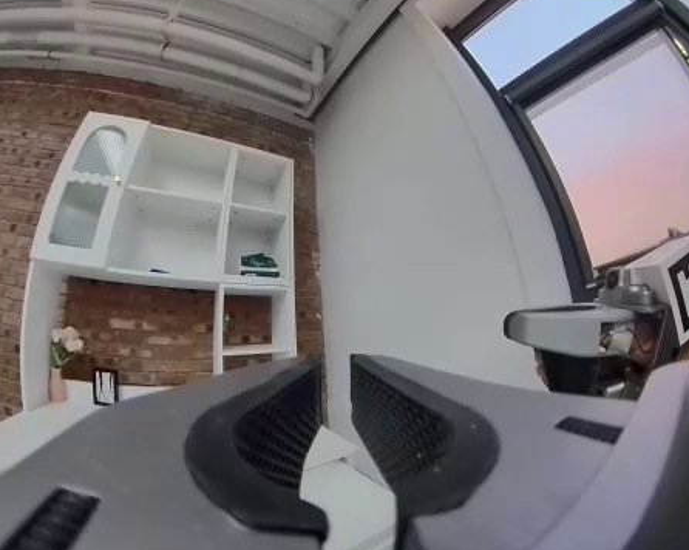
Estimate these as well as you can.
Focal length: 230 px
Depth reading at the surface at (549, 298)? Tell me briefly.
Answer: 0.509 m.
Depth reading at the surface at (170, 343)? Tell me briefly.
Answer: 0.933 m.
Depth reading at the surface at (393, 195)? Tell me briefly.
Answer: 0.985 m.
Depth reading at the surface at (274, 81)? Tell me briefly.
Answer: 1.162 m.
Depth reading at the surface at (169, 317)? Tell me briefly.
Answer: 0.948 m.
Depth reading at the surface at (196, 240)? Tell me briefly.
Answer: 1.013 m.
Tell me how far into the scene the surface at (365, 343) sits, measured from the camera. Tell me briefly.
Answer: Roughly 1.100 m from the viewpoint.
Estimate the true distance between the surface at (196, 240) and the surface at (170, 343). Tell me briefly.
Answer: Straight line: 0.509 m.
